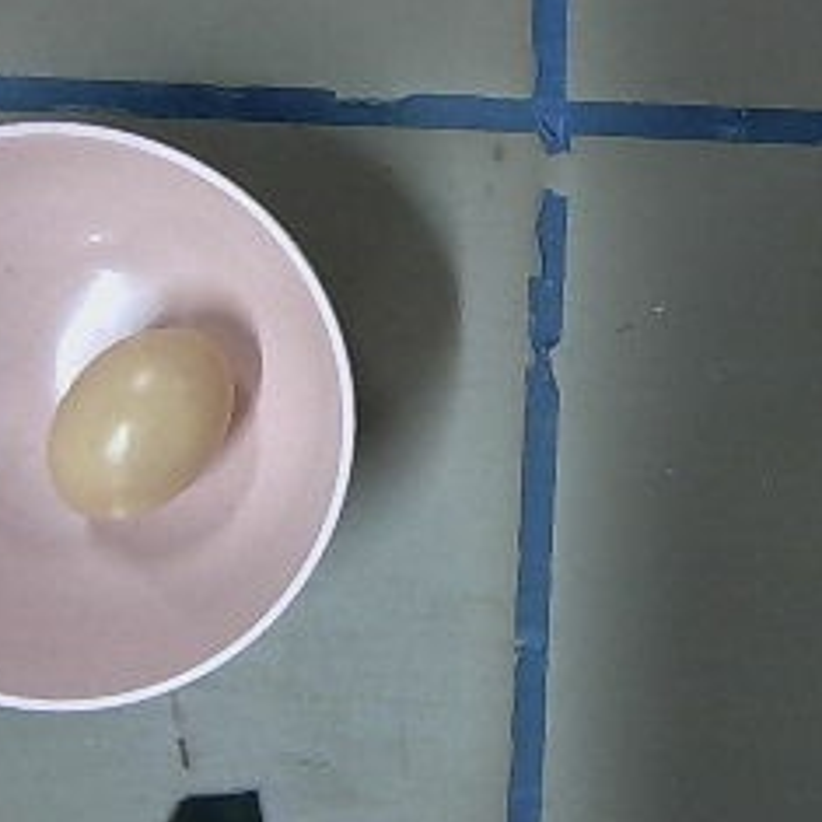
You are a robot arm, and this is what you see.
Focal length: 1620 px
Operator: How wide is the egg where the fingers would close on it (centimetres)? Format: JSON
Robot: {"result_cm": 5.7}
